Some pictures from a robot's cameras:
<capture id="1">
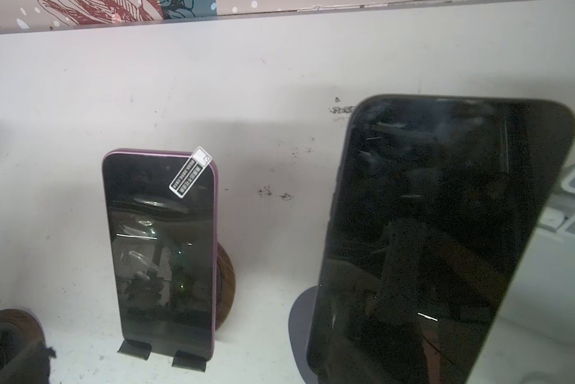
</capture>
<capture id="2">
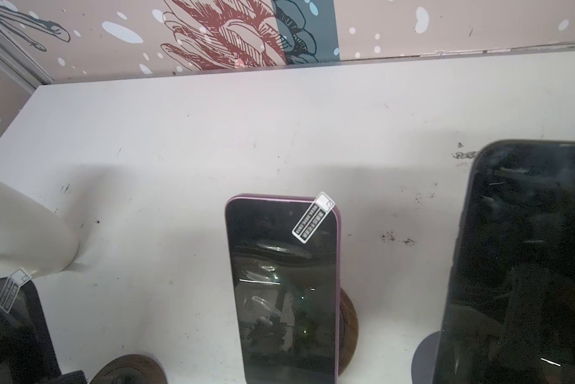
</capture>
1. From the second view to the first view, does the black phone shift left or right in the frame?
left
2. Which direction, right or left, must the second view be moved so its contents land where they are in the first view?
left
